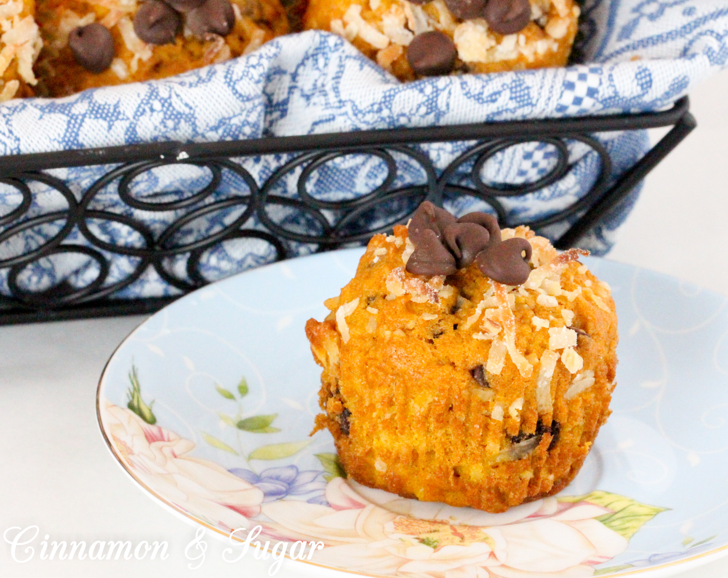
How wide is the chocolate chip at (x=506, y=261) from the gripper's point of view? Answer: about 1.1 cm
Need depth of the chocolate chip at (x=506, y=261) from the camera. Answer: about 26.1 cm
